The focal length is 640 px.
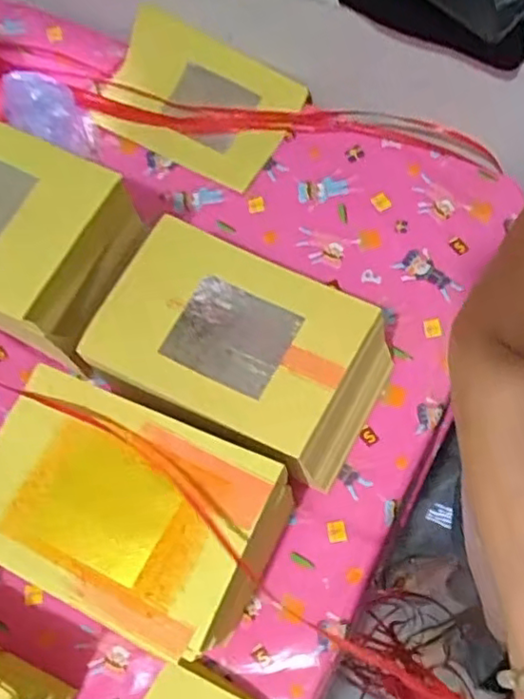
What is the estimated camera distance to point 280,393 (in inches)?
22.38

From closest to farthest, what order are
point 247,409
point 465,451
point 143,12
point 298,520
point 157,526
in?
point 465,451 < point 157,526 < point 247,409 < point 298,520 < point 143,12

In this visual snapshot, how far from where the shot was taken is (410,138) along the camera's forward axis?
2.590 ft

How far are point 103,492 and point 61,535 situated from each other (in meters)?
0.05

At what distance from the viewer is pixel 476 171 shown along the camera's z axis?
76.5 cm

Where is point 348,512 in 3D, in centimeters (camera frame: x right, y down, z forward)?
(8.7, 16.6, 62.4)

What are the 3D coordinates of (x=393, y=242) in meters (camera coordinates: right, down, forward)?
(0.151, -0.117, 0.748)

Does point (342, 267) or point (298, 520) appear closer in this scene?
point (298, 520)

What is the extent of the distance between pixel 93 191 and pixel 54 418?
201mm

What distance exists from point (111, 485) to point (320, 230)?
0.40 meters

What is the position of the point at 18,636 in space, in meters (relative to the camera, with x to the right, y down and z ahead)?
(-0.243, 0.287, 0.622)

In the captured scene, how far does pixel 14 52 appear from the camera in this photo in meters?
0.95

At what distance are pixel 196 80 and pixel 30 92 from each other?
0.19 m

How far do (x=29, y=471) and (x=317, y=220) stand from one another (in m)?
0.43

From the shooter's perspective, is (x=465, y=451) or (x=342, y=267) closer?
(x=465, y=451)

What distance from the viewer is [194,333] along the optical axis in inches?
23.86

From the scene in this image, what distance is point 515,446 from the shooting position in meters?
0.33

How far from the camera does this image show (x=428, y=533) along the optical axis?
1244mm

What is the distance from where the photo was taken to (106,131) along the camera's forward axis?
2.878 ft

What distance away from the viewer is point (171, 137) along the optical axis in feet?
2.82

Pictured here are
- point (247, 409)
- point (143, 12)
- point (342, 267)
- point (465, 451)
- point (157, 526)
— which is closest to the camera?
point (465, 451)

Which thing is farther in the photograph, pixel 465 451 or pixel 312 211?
pixel 312 211

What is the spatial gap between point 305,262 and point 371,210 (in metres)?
0.10
